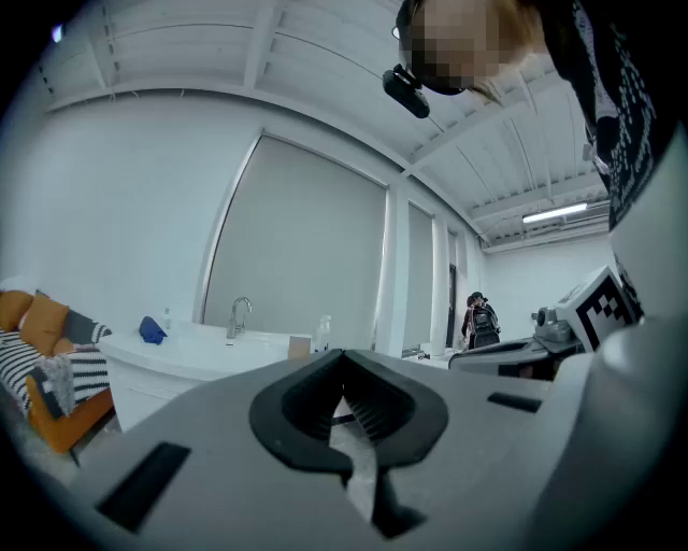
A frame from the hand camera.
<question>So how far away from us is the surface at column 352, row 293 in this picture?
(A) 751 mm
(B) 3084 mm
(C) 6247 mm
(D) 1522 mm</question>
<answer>D</answer>
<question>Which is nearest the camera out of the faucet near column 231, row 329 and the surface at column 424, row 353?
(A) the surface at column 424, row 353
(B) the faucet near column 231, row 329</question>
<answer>B</answer>
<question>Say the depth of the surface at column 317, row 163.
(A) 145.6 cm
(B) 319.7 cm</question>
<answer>A</answer>
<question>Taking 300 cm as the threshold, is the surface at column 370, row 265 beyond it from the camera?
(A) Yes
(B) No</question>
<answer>B</answer>
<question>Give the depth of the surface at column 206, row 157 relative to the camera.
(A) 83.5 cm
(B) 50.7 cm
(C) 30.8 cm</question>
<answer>A</answer>
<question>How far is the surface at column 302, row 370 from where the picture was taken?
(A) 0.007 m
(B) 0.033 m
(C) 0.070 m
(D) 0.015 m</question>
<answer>C</answer>
